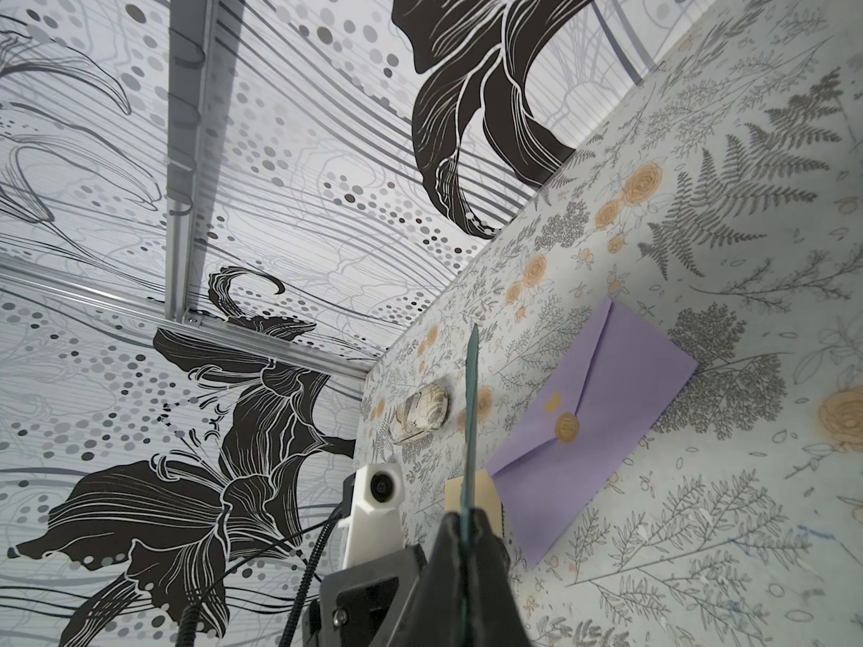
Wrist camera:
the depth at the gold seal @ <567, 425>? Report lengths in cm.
33.7

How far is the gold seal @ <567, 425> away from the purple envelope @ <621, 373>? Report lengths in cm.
6.8

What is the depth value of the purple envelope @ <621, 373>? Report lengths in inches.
12.0

